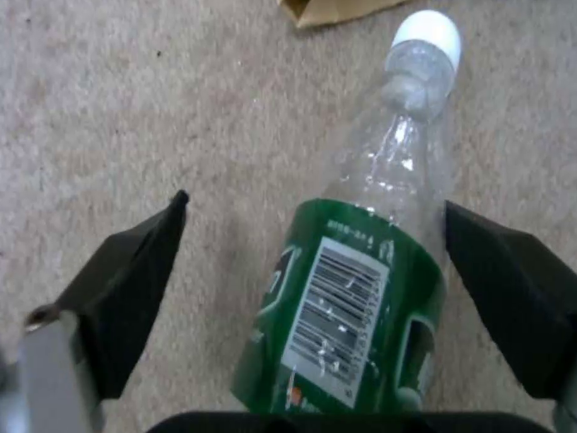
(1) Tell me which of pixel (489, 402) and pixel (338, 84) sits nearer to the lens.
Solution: Pixel (489, 402).
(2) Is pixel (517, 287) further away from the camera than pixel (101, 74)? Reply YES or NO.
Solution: NO.
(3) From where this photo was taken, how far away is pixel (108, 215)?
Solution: 0.147 meters.
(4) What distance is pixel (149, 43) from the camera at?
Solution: 0.173 meters.
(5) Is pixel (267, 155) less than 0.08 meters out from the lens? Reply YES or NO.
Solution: NO.
